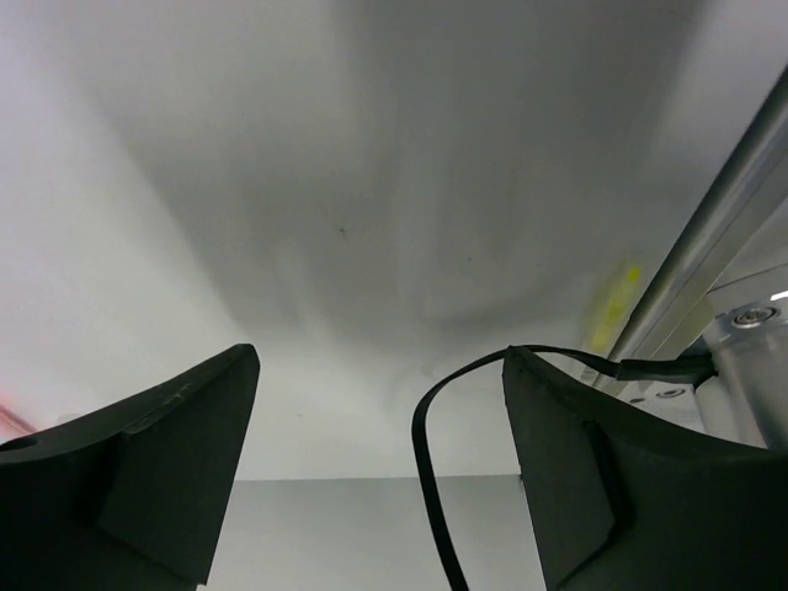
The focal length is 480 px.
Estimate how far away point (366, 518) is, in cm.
46.7
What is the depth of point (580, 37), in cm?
8.3
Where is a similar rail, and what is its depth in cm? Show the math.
Position in the image: (702, 240)
Edge pixels: (696, 210), (746, 242)
Size in the image = sqrt((746 - 696)**2 + (242 - 210)**2) = 59 px
Physical size ~ 1.4 cm
Depth = focal length * physical size / size in the image = 480 * 1.4 / 59 = 11.4 cm
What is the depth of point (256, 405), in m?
0.247
